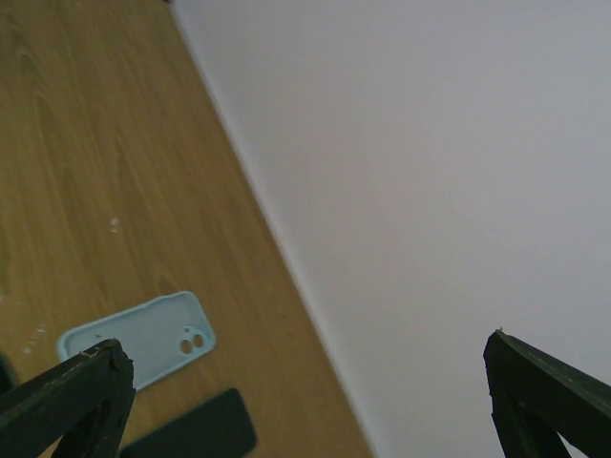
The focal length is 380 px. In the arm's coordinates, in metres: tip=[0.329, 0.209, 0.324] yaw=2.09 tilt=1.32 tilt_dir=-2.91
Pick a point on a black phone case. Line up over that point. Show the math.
Black phone case: at (217, 429)
Spot straight below the gripper: below the image
Gap right in the image ≈ 0.182 m
Gap up in the image ≈ 0.066 m
Image right, in the arm's axes = (cos(yaw), sin(yaw)) = (cos(2.09), sin(2.09)) = (-0.496, 0.868)
Image up, in the arm's axes = (-sin(yaw), cos(yaw)) = (-0.868, -0.496)
Move = gap right × image right + gap up × image up = 0.182 × (-0.496, 0.868) + 0.066 × (-0.868, -0.496) = (-0.148, 0.125) m
New position = tip + move = (0.329, 0.209) + (-0.148, 0.125) = (0.181, 0.334) m
Length of the move = √((-0.148)² + 0.125²) = 0.194 m
Already lined up (within 0.02 m)? 0.194 ≥ 0.02, so no
